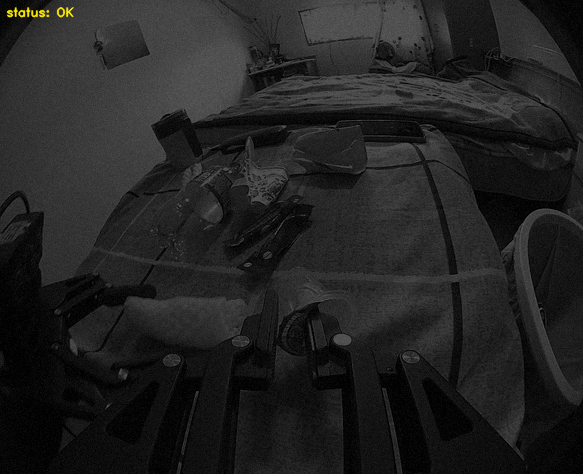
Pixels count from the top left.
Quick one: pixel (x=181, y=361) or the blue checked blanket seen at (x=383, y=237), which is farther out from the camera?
The blue checked blanket seen at (x=383, y=237)
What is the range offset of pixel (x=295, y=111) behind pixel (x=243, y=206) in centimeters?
41.7 centimeters
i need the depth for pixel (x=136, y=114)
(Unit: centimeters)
105.9 centimeters
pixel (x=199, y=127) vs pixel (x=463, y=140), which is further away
Pixel (x=199, y=127)
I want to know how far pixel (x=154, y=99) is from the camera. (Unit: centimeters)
114.5 centimeters
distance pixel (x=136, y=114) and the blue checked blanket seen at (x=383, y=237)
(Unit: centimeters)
161.2 centimeters
